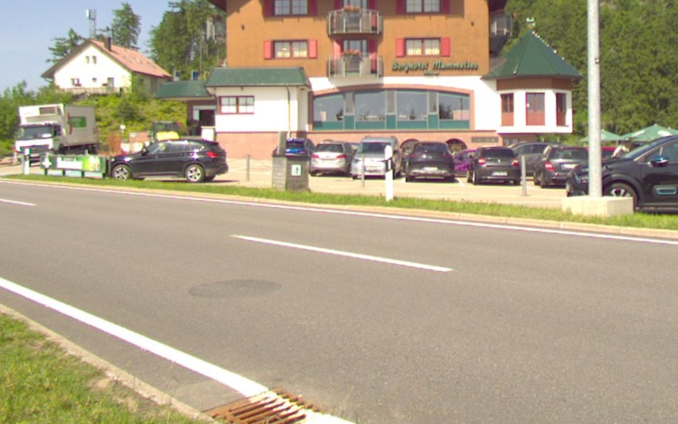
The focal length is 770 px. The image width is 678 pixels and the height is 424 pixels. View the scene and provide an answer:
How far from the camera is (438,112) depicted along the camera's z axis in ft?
170

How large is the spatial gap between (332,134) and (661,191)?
133 feet

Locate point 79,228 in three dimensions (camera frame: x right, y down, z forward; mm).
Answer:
(-4252, 241, 13179)

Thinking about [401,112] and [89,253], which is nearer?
[89,253]

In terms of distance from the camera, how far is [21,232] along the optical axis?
1296cm

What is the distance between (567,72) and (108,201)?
3746 cm

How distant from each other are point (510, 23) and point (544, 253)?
148 feet

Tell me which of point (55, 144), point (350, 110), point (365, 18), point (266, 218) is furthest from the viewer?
point (365, 18)

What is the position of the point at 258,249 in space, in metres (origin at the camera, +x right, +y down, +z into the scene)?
(-1.01, 0.46, 10.12)

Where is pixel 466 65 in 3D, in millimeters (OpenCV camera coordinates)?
(8702, -9693, 50994)

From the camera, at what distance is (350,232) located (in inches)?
462

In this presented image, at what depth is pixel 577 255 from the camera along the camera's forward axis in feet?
29.5

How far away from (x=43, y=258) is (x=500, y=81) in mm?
43257

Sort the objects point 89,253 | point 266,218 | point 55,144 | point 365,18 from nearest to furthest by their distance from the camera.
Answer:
1. point 89,253
2. point 266,218
3. point 55,144
4. point 365,18

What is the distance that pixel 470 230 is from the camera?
38.9 feet

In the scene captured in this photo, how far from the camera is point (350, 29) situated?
50.7 m

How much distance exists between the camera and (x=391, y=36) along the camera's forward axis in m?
51.6

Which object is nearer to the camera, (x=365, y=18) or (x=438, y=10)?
(x=438, y=10)

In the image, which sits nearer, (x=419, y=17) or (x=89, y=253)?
(x=89, y=253)

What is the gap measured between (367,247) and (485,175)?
17.4 m

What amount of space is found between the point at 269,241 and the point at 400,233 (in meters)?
2.07

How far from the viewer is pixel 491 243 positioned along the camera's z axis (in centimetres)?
1016

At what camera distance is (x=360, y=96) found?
5239 centimetres
